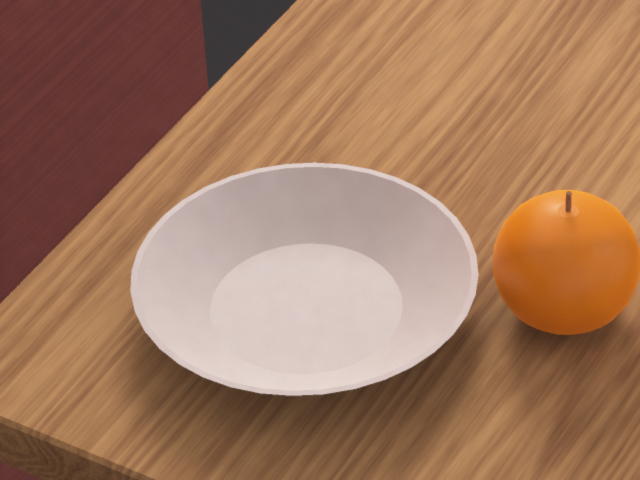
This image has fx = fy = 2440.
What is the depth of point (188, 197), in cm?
112.2
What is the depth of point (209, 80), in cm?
239.1
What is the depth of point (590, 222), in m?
1.046
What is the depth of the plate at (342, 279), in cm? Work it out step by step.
True size ≈ 15.3 cm
Edges: (131, 279), (477, 279)
Apparent size = 477 - 131 = 346 px
Depth = focal length · true size / apparent size = 2440 · 15.3 / 346 = 107.9 cm
